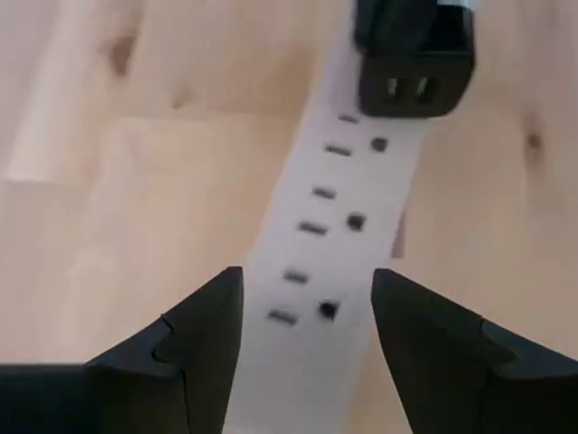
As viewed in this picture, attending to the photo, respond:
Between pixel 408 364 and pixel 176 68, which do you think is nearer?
pixel 408 364

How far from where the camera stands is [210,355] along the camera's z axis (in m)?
0.070

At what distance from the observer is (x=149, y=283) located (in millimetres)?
143

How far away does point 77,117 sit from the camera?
168mm

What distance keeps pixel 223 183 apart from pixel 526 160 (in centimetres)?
11.9

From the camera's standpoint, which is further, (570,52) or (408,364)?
(570,52)

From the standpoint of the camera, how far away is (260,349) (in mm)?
134

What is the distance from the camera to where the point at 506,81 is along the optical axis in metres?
0.167

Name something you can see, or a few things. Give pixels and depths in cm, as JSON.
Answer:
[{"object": "white power strip", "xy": [340, 229], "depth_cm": 14.7}]

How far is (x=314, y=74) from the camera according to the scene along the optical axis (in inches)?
6.73

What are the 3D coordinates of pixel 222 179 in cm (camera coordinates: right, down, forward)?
(-2.7, -1.5, 15.6)

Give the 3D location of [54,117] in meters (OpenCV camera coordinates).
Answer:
(-0.104, -0.044, 0.169)

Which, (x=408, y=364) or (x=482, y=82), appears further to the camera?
(x=482, y=82)

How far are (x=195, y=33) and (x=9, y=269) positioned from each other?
0.129m

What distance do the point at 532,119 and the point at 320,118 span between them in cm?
8.6

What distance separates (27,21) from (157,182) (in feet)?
0.383

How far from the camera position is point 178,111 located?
167mm

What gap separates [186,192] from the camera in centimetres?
15.5
